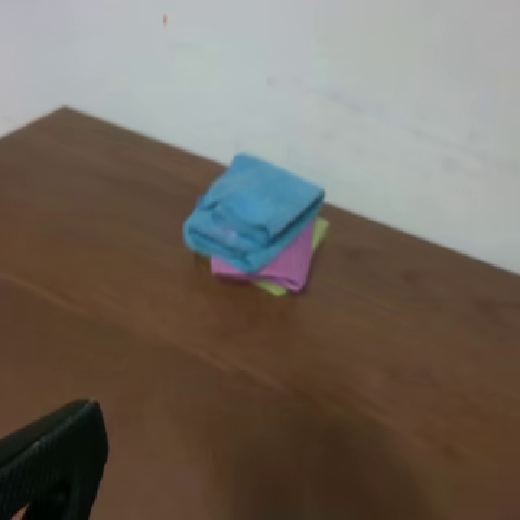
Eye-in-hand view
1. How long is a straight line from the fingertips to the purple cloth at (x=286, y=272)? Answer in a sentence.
From the fingertips, the distance to the purple cloth at (x=286, y=272) comes to 17.4 inches.
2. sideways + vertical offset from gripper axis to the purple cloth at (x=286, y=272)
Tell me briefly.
It's 1.4 inches to the left and 6.9 inches down.
